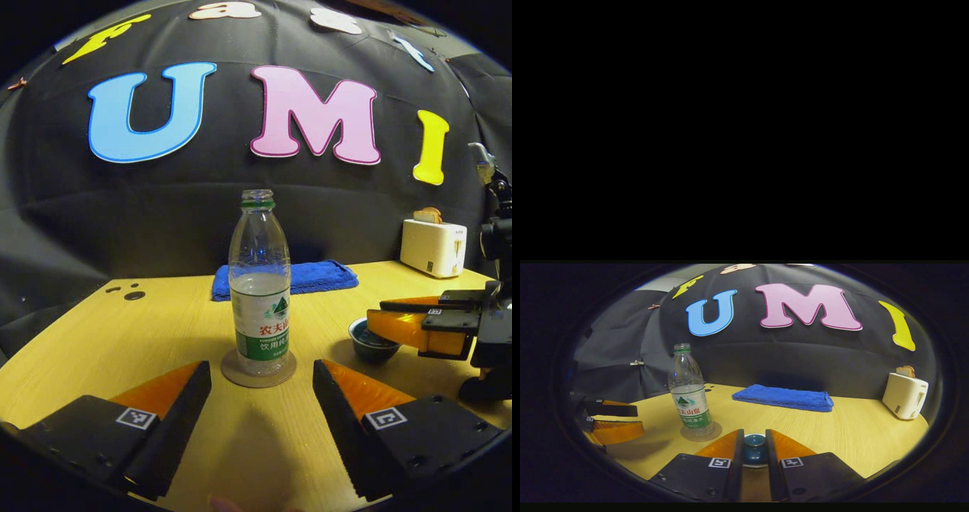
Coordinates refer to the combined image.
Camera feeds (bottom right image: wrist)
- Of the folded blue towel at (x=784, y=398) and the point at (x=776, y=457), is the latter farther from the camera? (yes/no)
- No
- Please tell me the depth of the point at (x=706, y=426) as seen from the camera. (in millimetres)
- Approximately 208 millimetres
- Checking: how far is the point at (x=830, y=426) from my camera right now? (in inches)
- Approximately 8.0 inches
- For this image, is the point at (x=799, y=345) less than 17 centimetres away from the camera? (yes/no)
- No
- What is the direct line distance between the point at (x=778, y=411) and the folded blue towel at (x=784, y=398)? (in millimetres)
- Approximately 74 millimetres
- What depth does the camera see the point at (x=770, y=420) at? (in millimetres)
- Approximately 273 millimetres
